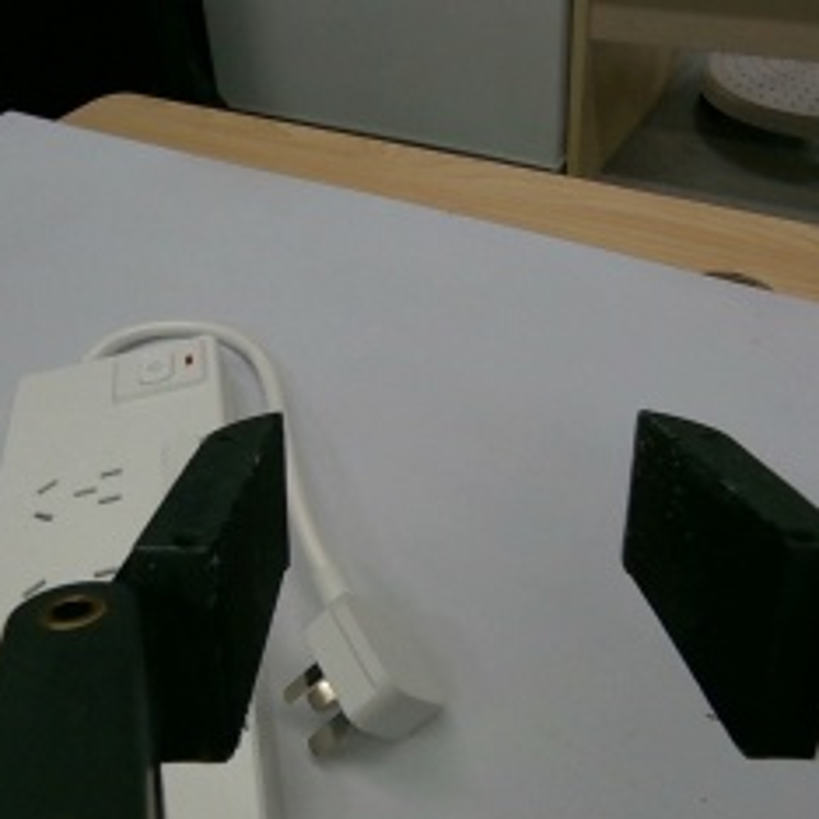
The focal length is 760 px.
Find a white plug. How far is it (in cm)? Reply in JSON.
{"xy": [365, 680], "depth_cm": 19.8}
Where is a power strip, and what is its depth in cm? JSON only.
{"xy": [113, 418], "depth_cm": 29.3}
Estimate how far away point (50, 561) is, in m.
0.247
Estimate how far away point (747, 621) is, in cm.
7.7
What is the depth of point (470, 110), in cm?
150.4
